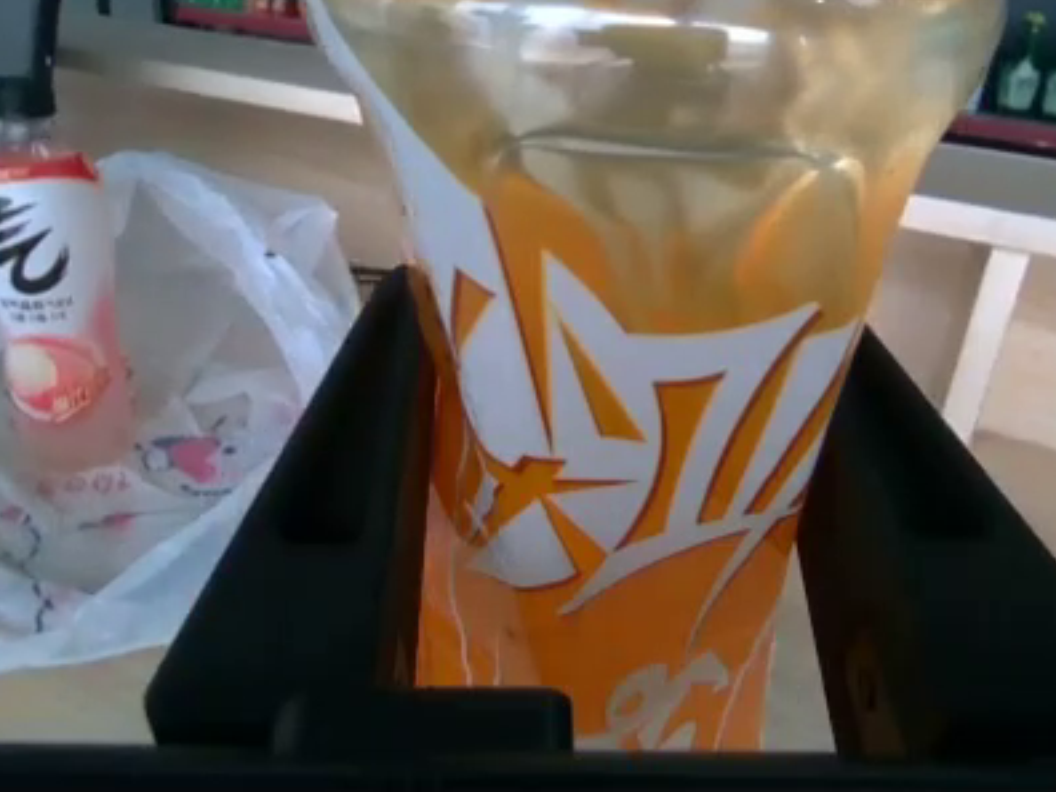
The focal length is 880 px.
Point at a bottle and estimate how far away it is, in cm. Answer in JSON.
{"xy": [36, 209], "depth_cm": 41.6}
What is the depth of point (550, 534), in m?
0.093
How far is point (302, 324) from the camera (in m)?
0.486
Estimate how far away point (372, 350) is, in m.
0.101
